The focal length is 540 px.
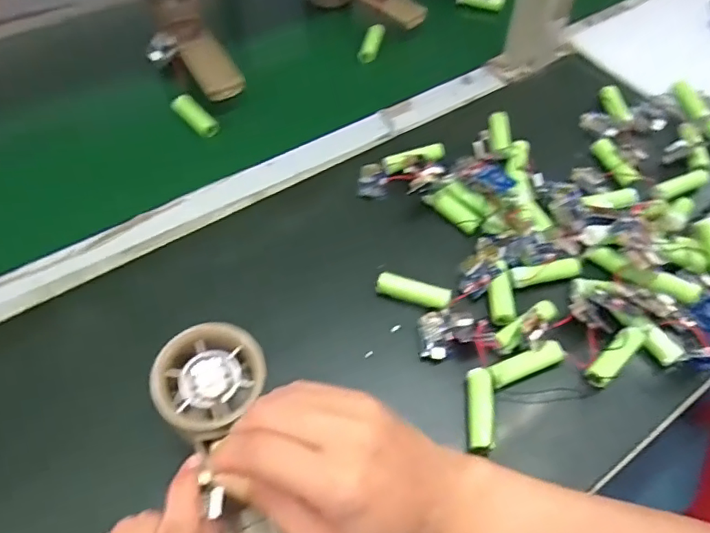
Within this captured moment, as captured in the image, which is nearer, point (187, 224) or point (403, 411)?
point (403, 411)

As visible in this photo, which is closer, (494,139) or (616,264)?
(616,264)

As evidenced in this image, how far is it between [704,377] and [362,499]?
0.870ft

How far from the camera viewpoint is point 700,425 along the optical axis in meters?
1.12

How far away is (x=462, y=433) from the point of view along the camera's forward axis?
333 mm

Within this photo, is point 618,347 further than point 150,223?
No

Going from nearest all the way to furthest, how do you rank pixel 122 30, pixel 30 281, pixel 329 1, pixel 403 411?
1. pixel 403 411
2. pixel 30 281
3. pixel 329 1
4. pixel 122 30

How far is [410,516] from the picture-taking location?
246 mm

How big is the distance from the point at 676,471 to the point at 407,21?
3.125ft

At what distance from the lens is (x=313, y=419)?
24.4 cm

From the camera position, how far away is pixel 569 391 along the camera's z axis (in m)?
0.35

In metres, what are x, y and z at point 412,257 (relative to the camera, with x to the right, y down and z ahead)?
(0.043, -0.007, 0.408)

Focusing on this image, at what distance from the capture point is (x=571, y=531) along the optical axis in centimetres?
27.1

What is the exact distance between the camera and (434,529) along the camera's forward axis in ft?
0.84

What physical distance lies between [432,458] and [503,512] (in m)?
0.04

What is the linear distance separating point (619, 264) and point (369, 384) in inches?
7.89

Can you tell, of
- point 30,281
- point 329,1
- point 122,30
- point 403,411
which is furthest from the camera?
point 122,30

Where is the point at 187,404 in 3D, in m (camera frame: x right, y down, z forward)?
(-0.088, 0.073, 0.284)

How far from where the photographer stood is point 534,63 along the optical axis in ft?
1.76

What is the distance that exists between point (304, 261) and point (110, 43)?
548 mm

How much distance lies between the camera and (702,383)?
356 mm

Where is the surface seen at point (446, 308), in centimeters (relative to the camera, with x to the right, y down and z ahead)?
(6.3, 2.9, 36.9)

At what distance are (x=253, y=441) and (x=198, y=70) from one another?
371mm
